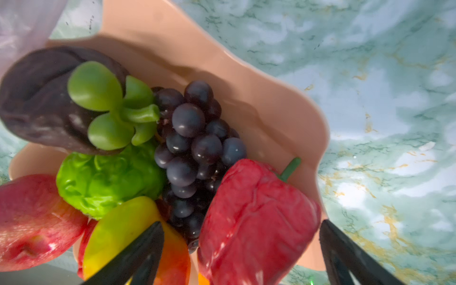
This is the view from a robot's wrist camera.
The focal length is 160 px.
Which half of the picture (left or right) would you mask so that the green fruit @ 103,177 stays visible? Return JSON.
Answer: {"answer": "right"}
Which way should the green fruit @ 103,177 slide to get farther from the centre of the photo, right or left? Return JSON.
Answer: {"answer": "left"}
